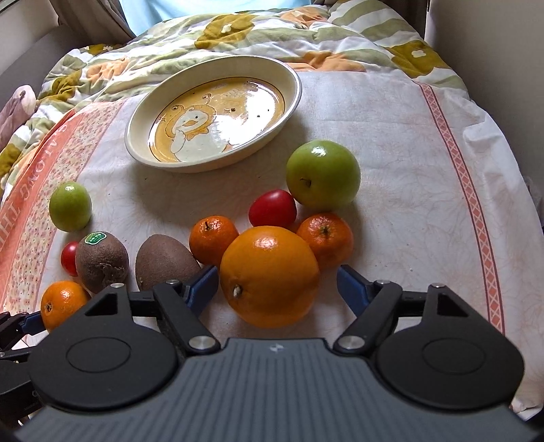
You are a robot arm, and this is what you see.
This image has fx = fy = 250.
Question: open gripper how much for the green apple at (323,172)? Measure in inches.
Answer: ~2.1 inches.

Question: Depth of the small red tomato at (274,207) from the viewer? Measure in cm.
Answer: ~18.0 centimetres.

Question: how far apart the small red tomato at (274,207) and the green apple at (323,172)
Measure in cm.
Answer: ~4.3 centimetres.

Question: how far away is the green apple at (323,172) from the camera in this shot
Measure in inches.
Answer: ~6.5 inches.

